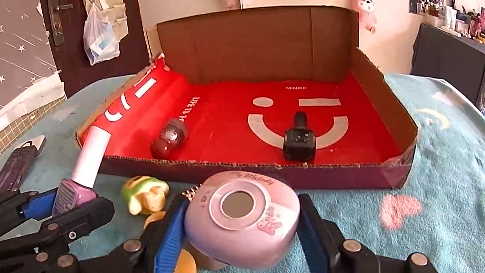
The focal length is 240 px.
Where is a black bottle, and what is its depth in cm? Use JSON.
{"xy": [299, 139], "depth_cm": 24.8}
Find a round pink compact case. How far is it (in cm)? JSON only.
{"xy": [242, 219], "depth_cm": 9.6}
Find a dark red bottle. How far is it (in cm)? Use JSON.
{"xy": [170, 138], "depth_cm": 27.9}
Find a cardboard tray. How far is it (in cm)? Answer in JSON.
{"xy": [389, 176], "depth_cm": 18.3}
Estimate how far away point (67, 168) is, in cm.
28.7
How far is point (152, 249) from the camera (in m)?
0.075
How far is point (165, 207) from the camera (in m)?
0.219
